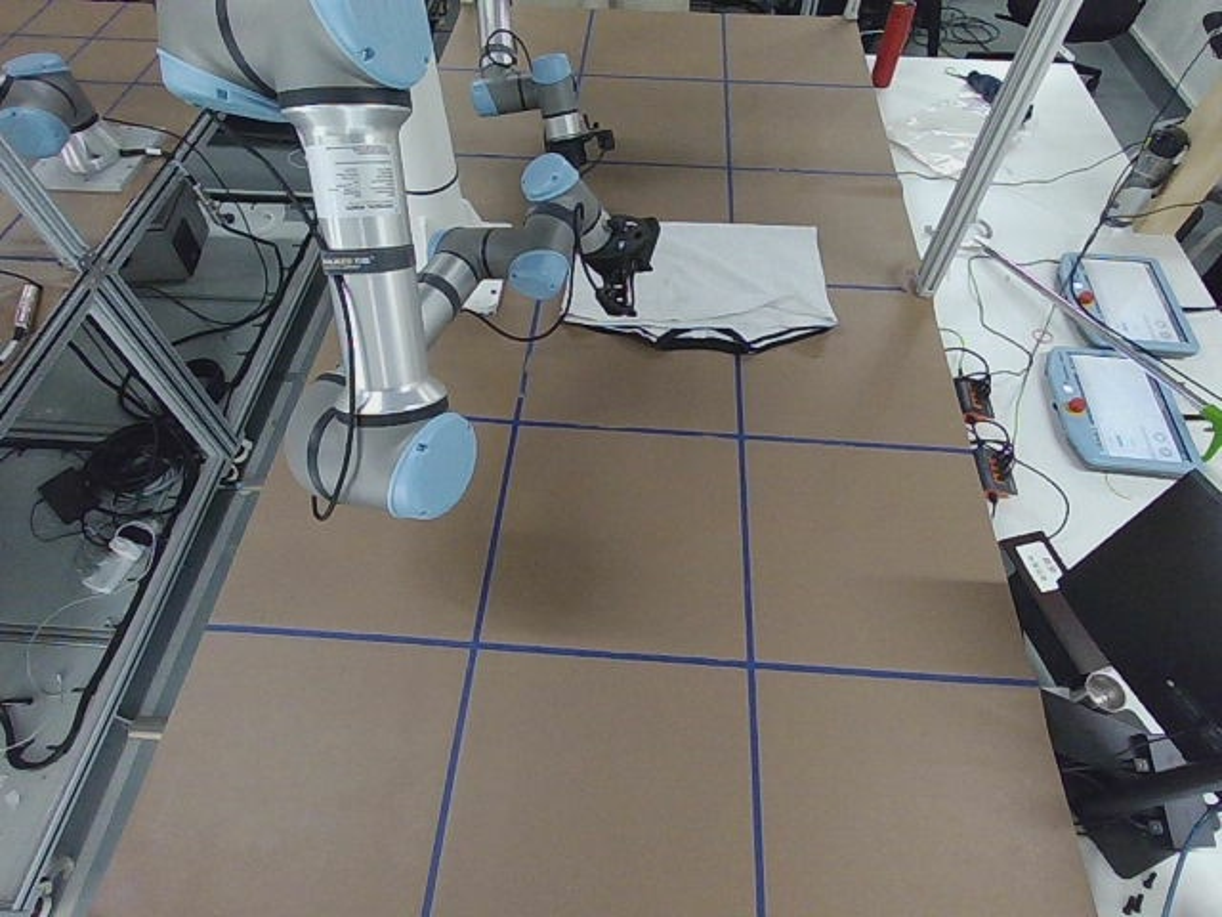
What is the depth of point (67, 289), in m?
1.49
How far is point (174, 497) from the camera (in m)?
1.99
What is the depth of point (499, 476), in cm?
119.1
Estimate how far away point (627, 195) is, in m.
1.63
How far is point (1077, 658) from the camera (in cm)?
105.1
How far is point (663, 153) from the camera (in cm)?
173.9
